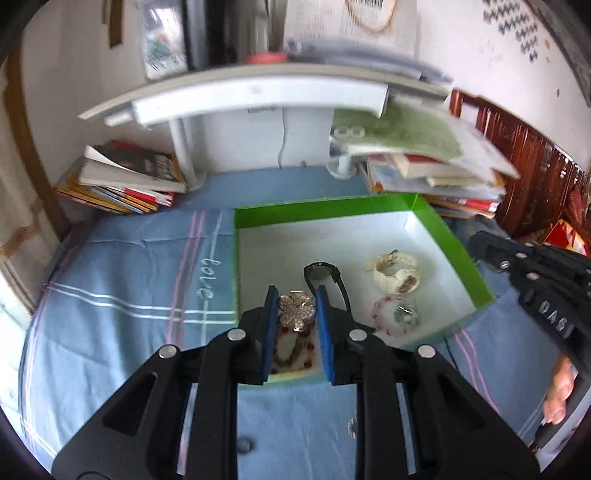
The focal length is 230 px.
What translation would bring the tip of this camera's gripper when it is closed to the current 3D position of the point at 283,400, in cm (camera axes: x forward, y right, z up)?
(5.2, -1.1, -13.0)

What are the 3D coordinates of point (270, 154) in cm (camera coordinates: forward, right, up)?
(51.2, -5.9, 18.9)

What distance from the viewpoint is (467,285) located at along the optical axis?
0.730 feet

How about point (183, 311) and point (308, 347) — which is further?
point (183, 311)

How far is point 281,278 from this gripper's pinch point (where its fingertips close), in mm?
152

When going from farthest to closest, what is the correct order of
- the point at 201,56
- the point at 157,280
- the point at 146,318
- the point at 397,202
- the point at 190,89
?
the point at 397,202 > the point at 157,280 > the point at 146,318 > the point at 201,56 > the point at 190,89

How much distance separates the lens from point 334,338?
0.075 meters

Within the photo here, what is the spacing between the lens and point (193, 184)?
45.0 centimetres

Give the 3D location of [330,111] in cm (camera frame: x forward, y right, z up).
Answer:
(45.2, 8.0, 27.6)

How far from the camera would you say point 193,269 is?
296 mm

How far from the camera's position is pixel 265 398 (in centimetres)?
18.2

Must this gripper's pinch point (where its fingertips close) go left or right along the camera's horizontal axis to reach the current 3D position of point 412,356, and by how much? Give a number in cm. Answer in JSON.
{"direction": "right", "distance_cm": 3.9}

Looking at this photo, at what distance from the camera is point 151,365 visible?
0.169ft

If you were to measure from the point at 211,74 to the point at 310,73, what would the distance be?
88mm

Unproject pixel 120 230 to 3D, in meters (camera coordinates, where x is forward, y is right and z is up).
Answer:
(0.343, -0.337, 0.008)

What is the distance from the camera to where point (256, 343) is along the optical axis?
73 mm

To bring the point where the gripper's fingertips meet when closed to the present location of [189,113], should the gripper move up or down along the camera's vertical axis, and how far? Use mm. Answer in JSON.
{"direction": "up", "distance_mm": 147}

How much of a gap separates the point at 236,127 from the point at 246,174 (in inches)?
4.37

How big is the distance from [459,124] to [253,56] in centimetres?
39.1

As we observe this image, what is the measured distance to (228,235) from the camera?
0.343 metres

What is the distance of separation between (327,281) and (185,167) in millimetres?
364

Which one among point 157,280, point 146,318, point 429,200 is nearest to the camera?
point 146,318

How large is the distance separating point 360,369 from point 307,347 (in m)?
0.177

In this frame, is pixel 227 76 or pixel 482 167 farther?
pixel 482 167

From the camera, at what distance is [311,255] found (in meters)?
0.304

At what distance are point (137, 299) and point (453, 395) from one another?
34.4 centimetres

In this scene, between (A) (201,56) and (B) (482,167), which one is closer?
(A) (201,56)
